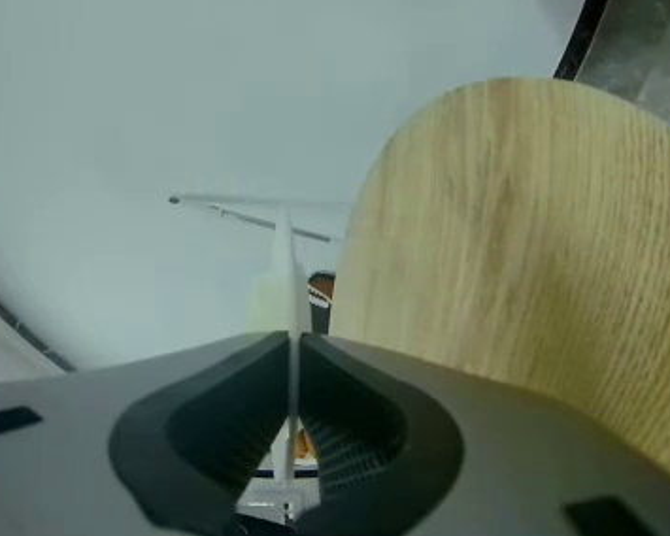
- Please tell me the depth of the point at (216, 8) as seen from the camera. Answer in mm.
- 382 mm
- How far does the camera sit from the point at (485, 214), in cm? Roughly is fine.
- 18 cm
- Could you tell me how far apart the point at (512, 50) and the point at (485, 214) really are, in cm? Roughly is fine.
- 69 cm
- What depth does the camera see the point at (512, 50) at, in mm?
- 522 mm
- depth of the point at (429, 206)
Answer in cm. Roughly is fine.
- 25 cm
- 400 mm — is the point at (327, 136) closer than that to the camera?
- No
